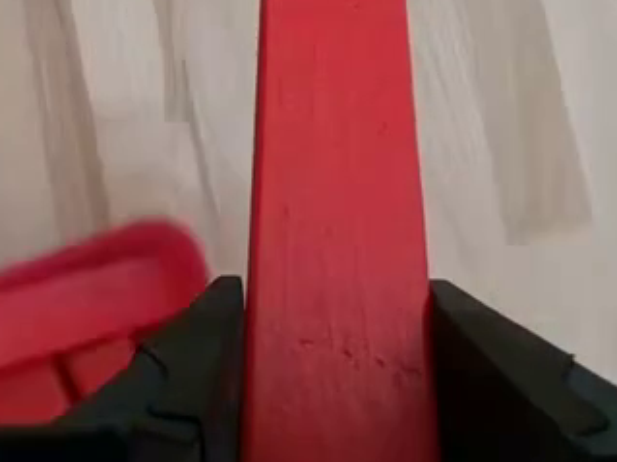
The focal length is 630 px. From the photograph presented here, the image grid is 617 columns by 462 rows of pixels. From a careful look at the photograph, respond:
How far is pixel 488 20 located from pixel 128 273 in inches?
8.62

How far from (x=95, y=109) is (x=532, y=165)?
8.65 inches

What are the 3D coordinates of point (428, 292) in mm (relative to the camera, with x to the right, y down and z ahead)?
(19, 10, 101)

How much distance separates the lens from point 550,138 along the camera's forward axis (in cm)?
32.7

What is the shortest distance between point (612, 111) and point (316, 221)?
0.287m

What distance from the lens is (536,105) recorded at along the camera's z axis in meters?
0.325

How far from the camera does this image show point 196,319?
85 mm

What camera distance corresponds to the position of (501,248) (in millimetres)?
323

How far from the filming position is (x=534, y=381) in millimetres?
71

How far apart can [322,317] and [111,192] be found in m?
0.215

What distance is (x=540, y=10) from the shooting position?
0.325 meters

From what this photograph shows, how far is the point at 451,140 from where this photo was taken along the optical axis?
0.317 meters

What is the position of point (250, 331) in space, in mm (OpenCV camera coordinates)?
(-9, 15, 94)

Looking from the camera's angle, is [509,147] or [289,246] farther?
[509,147]

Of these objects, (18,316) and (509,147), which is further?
(509,147)

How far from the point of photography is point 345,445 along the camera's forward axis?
89 mm

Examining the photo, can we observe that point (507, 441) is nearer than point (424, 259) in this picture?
Yes

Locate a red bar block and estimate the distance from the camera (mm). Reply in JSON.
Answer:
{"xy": [329, 231], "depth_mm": 102}
